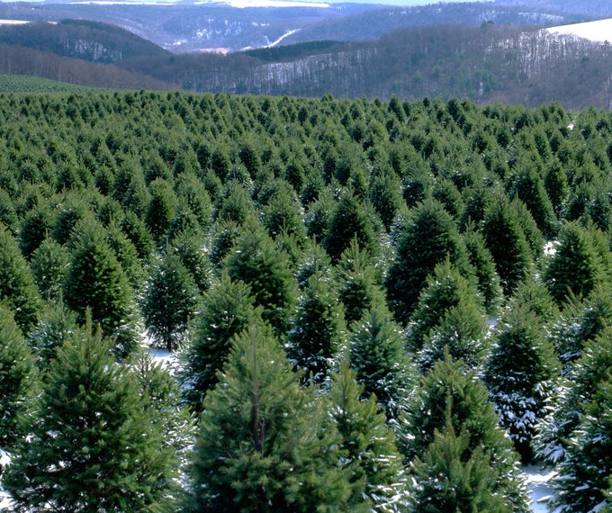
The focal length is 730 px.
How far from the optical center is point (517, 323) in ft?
41.5

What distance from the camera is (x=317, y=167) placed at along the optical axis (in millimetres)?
36177

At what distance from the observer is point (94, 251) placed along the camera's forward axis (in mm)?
16808

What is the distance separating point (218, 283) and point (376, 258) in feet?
26.4

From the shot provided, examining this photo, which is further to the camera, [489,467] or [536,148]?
[536,148]

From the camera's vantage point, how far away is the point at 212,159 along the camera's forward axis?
37.8 meters

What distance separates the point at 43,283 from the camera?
18265 mm

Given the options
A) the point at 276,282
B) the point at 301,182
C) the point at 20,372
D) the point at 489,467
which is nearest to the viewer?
the point at 489,467

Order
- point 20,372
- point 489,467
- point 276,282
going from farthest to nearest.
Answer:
1. point 276,282
2. point 20,372
3. point 489,467

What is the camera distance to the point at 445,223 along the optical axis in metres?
19.4

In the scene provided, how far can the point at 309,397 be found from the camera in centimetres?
687

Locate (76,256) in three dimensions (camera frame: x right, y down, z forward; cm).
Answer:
(-528, 1, 1684)

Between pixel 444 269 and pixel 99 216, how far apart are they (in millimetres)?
13761

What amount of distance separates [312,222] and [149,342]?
764 cm

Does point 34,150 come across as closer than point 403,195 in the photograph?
No

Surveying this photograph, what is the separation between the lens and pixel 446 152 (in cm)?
3888

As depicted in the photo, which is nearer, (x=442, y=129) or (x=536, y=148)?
(x=536, y=148)

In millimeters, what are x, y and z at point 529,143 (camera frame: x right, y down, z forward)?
(11406, -5756, 37469)

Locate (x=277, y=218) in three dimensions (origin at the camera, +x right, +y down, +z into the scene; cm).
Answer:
(-89, -121, 2320)

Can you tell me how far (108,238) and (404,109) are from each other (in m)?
39.8

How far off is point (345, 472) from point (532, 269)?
15.5 meters

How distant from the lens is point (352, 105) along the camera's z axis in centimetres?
5743

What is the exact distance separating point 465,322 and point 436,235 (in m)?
6.32
